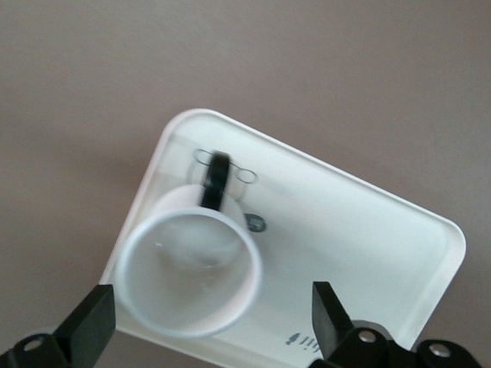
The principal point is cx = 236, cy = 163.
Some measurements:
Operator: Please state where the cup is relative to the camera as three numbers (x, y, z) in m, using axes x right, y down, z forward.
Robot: (-0.044, 0.103, 0.303)
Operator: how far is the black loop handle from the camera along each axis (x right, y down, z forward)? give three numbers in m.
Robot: (-0.014, 0.002, 0.285)
